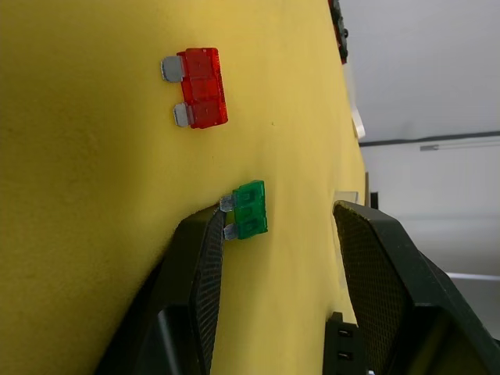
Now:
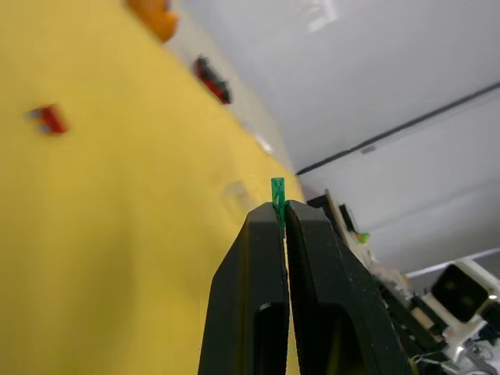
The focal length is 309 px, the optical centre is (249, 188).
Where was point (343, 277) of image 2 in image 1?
on the gripper
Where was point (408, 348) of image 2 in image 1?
out of view
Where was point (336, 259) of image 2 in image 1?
on the gripper
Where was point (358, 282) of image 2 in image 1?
on the gripper
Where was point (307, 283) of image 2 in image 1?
on the gripper
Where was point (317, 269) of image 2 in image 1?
on the gripper
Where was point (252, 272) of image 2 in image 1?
on the gripper
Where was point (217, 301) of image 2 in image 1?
on the gripper
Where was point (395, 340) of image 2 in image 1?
on the gripper
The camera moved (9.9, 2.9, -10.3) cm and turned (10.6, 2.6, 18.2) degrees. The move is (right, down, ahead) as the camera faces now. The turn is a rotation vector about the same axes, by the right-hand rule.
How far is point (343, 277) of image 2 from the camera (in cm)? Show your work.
Same point in image 1: it moves with the camera, so can't triangulate
Depth ≈ 6.3 cm
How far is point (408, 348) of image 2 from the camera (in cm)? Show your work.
Same point in image 1: out of view, so can't triangulate
Depth ≈ 26.5 cm
